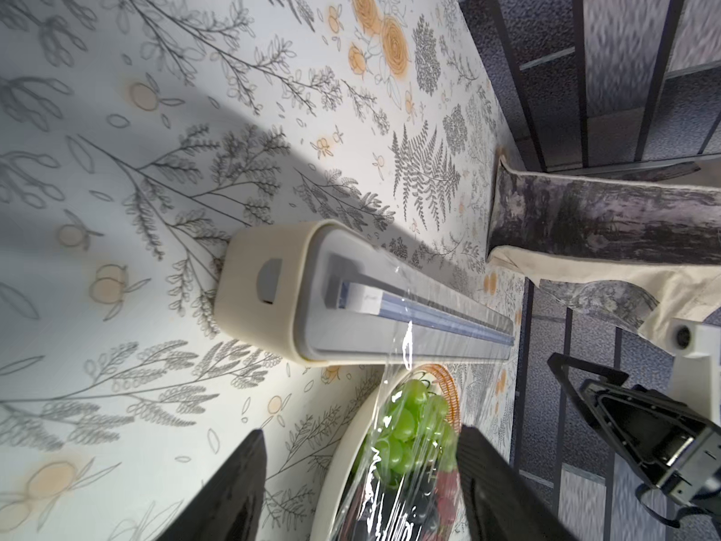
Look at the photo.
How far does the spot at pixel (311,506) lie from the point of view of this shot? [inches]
7.9 inches.
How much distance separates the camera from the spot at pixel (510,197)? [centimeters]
47.8 centimeters.
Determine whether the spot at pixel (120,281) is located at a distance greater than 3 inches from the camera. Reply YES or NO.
YES.
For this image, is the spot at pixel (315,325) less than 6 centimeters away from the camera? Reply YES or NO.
NO.
